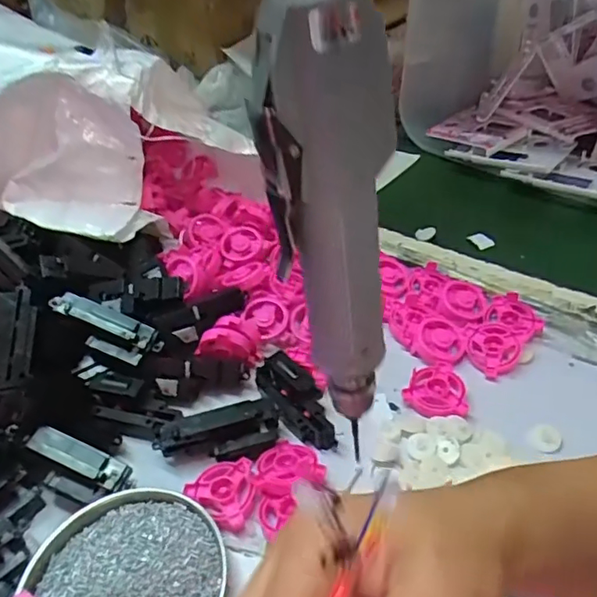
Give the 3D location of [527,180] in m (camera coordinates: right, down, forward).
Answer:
(0.298, -0.153, 0.717)

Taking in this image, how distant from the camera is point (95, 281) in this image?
54.4 centimetres

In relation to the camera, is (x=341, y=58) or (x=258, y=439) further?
(x=258, y=439)

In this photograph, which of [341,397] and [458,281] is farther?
[458,281]

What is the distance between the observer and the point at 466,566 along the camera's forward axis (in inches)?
7.16

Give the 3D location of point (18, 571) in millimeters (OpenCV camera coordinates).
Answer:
(-196, 191, 384)

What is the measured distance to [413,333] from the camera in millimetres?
529

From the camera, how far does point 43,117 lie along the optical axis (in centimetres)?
60.9

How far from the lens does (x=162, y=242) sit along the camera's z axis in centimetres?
67.8

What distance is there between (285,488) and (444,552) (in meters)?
0.247

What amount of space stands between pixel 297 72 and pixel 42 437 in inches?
14.28

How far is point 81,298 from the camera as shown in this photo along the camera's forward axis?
50.7 cm

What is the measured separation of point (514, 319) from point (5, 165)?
593mm

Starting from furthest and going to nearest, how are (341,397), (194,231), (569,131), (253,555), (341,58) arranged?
(569,131) → (194,231) → (253,555) → (341,397) → (341,58)

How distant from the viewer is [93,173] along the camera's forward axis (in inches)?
24.21

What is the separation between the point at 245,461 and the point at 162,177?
508mm

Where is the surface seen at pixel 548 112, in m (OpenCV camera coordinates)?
(0.372, -0.277, 0.820)

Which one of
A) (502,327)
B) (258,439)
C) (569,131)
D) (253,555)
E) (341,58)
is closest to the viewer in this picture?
(341,58)

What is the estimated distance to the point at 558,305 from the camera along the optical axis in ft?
1.790

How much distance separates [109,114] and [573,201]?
0.562 m

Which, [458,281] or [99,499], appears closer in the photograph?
[99,499]

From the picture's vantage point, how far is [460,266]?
23.85 inches

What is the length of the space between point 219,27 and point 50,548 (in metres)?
0.860
